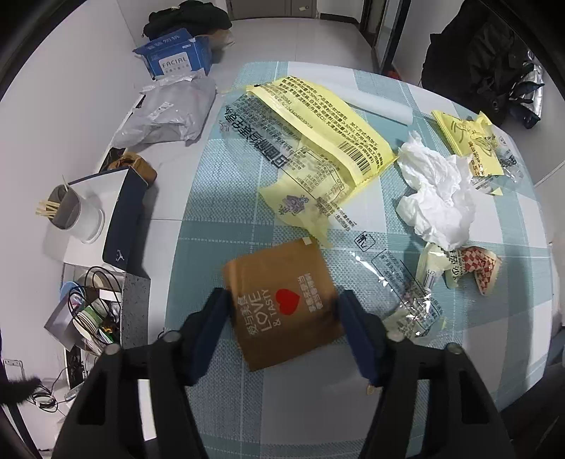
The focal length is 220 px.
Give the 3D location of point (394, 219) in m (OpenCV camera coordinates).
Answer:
(0.074, -0.014, 0.129)

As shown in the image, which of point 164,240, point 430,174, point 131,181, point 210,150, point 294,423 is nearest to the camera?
point 294,423

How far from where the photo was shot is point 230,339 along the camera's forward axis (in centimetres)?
10.9

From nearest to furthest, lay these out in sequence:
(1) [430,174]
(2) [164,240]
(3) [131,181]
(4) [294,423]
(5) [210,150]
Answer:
1. (4) [294,423]
2. (1) [430,174]
3. (5) [210,150]
4. (3) [131,181]
5. (2) [164,240]

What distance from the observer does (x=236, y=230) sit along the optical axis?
12.7 centimetres

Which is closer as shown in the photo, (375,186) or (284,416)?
(284,416)

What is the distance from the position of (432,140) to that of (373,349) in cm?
18.9

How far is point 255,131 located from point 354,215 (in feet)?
0.298

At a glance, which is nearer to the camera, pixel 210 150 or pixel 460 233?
pixel 460 233

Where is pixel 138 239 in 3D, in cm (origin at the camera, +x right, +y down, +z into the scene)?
(-43.3, -0.2, 55.4)

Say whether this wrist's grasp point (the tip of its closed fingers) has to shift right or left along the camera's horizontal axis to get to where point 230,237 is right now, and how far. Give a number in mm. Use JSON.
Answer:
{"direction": "left", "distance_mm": 30}

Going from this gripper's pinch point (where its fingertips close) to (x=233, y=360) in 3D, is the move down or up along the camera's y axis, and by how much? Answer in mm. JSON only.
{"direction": "down", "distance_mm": 32}

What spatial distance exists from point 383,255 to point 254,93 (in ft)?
0.478

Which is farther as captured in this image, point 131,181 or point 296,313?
point 131,181

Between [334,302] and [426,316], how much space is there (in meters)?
0.061

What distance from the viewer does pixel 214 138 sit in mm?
148

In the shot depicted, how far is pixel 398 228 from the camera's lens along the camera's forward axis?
127 mm

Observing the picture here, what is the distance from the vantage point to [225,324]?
111mm

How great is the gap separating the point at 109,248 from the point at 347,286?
18.07 inches

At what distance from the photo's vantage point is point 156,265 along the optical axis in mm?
532

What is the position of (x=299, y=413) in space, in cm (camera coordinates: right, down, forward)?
(1.0, 10.0, 9.6)

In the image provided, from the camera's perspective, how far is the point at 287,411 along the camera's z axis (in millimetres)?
97

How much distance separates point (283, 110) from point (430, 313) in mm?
166

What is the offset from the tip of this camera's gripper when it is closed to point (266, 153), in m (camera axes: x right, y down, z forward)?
(-0.011, -0.095, 0.011)

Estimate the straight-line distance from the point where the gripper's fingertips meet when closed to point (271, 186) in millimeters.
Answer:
69

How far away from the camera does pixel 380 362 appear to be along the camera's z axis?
63 millimetres

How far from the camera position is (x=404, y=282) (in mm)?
117
